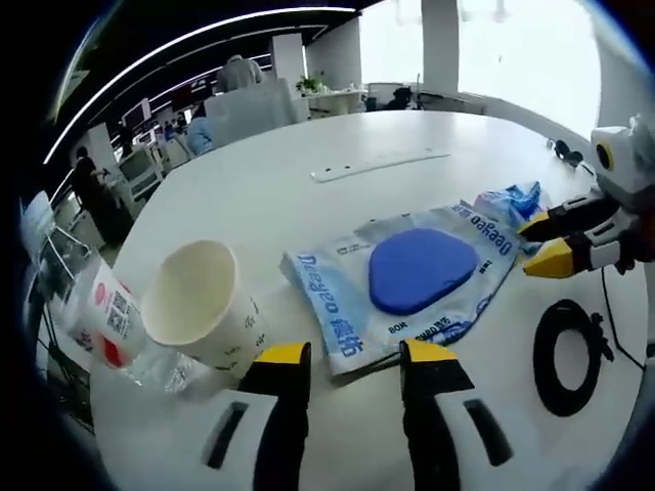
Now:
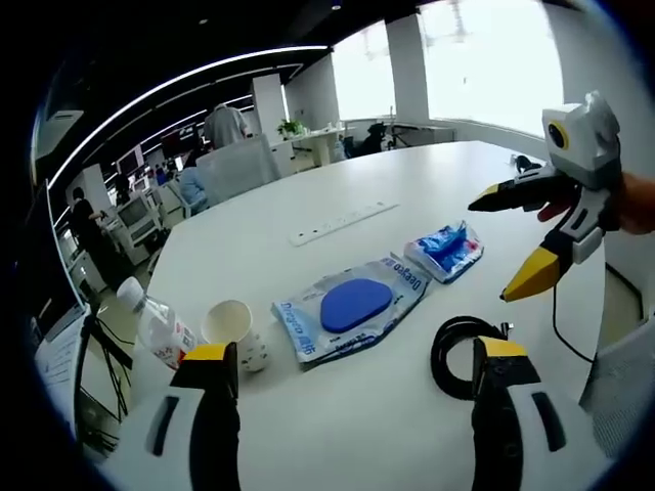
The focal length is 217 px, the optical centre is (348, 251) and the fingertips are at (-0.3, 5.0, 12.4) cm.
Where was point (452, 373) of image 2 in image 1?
[560, 382]
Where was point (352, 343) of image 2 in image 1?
[430, 335]
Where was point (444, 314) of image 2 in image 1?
[539, 294]
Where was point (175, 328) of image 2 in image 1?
[94, 295]
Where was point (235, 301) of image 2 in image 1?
[213, 242]
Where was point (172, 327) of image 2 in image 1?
[89, 293]
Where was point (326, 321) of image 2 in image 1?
[380, 294]
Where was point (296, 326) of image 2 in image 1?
[326, 300]
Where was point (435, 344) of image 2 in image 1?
[542, 337]
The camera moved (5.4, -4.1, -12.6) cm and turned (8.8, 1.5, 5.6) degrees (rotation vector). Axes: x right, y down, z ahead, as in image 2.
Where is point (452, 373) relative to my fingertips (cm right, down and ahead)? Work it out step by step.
Match in image 1: (560, 382)
Lens distortion: too large to triangulate
Depth by eye ≈ 19.5 cm
Right of the camera ≈ 11.7 cm
Down from the camera ≈ 13.7 cm
Offset = (right, down, depth) − fingertips = (11.7, 13.7, 19.5) − (-0.3, 5.0, 12.4) = (12.0, 8.7, 7.1) cm
Between the fingers? no
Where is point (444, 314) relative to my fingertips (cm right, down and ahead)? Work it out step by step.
Match in image 1: (539, 294)
Lens distortion: too large to triangulate
Depth by eye ≈ 27.4 cm
Right of the camera ≈ 13.6 cm
Down from the camera ≈ 8.8 cm
Offset = (right, down, depth) − fingertips = (13.6, 8.8, 27.4) − (-0.3, 5.0, 12.4) = (13.9, 3.8, 15.0) cm
Between the fingers? no
